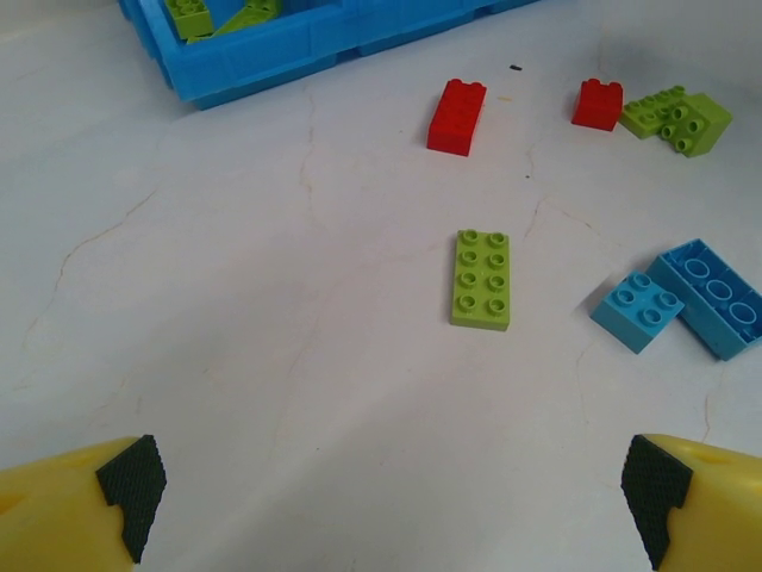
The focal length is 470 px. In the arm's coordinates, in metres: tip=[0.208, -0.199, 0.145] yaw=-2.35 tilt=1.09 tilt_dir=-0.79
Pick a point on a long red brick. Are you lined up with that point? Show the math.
Long red brick: pixel (457, 118)
Spot straight below the gripper: (386, 551)
Gap right in the image ≈ 0.055 m
Gap up in the image ≈ 0.272 m
Image right, in the arm's axes = (cos(yaw), sin(yaw)) = (cos(-2.35), sin(-2.35)) = (-0.703, -0.711)
Image up, in the arm's axes = (-sin(yaw), cos(yaw)) = (0.711, -0.703)
Move = gap right × image right + gap up × image up = 0.055 × (-0.703, -0.711) + 0.272 × (0.711, -0.703) = (0.155, -0.230) m
Goal = tip + move = (0.208, -0.199) + (0.155, -0.230) = (0.363, -0.429) m
Distance to move = √(0.155² + (-0.230)²) = 0.277 m
Lined up (within 0.02 m)? 0.277 ≥ 0.02, so no
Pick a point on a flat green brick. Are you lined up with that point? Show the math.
Flat green brick: pixel (481, 278)
Spot straight below the gripper: (386, 551)
Gap right in the image ≈ 0.056 m
Gap up in the image ≈ 0.137 m
Image right, in the arm's axes = (cos(yaw), sin(yaw)) = (cos(-2.35), sin(-2.35)) = (-0.703, -0.711)
Image up, in the arm's axes = (-sin(yaw), cos(yaw)) = (0.711, -0.703)
Move = gap right × image right + gap up × image up = 0.056 × (-0.703, -0.711) + 0.137 × (0.711, -0.703) = (0.058, -0.136) m
Goal = tip + move = (0.208, -0.199) + (0.058, -0.136) = (0.266, -0.335) m
Distance to move = √(0.058² + (-0.136)²) = 0.148 m
Lined up (within 0.02 m)? 0.148 ≥ 0.02, so no
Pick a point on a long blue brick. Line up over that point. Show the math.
Long blue brick: pixel (714, 296)
Spot straight below the gripper: (386, 551)
Gap right in the image ≈ 0.176 m
Gap up in the image ≈ 0.115 m
Image right, in the arm's axes = (cos(yaw), sin(yaw)) = (cos(-2.35), sin(-2.35)) = (-0.703, -0.711)
Image up, in the arm's axes = (-sin(yaw), cos(yaw)) = (0.711, -0.703)
Move = gap right × image right + gap up × image up = 0.176 × (-0.703, -0.711) + 0.115 × (0.711, -0.703) = (-0.042, -0.206) m
Goal = tip + move = (0.208, -0.199) + (-0.042, -0.206) = (0.166, -0.405) m
Distance to move = √((-0.042)² + (-0.206)²) = 0.210 m
Lined up before the move (within 0.02 m)? 0.210 ≥ 0.02, so no
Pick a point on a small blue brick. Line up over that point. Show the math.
Small blue brick: pixel (639, 310)
Spot straight below the gripper: (386, 551)
Gap right in the image ≈ 0.136 m
Gap up in the image ≈ 0.109 m
Image right, in the arm's axes = (cos(yaw), sin(yaw)) = (cos(-2.35), sin(-2.35)) = (-0.703, -0.711)
Image up, in the arm's axes = (-sin(yaw), cos(yaw)) = (0.711, -0.703)
Move = gap right × image right + gap up × image up = 0.136 × (-0.703, -0.711) + 0.109 × (0.711, -0.703) = (-0.018, -0.173) m
Goal = tip + move = (0.208, -0.199) + (-0.018, -0.173) = (0.190, -0.372) m
Distance to move = √((-0.018)² + (-0.173)²) = 0.174 m
Lined up before the move (within 0.02 m)? 0.174 ≥ 0.02, so no
